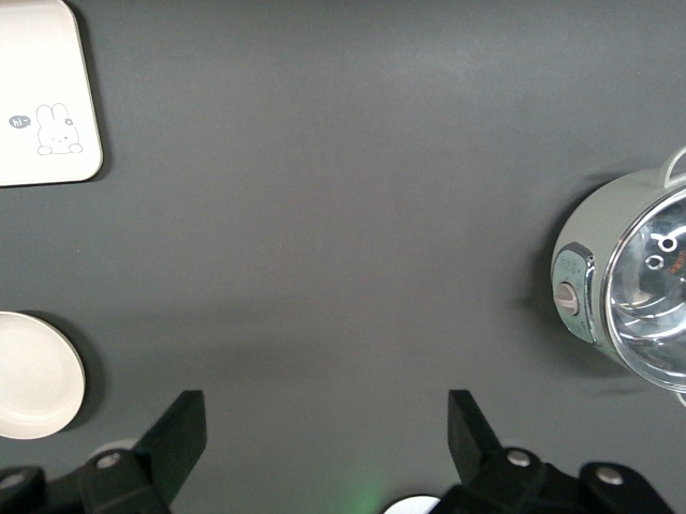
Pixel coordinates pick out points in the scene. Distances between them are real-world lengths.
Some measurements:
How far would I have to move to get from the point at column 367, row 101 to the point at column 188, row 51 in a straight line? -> 233 millimeters.
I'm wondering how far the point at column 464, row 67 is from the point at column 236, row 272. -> 401 millimeters.
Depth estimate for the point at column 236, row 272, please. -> 577 millimeters.
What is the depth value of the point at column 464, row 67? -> 515 millimeters.
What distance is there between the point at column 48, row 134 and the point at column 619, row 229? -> 698 millimeters.
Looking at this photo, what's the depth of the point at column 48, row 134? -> 536 millimeters.
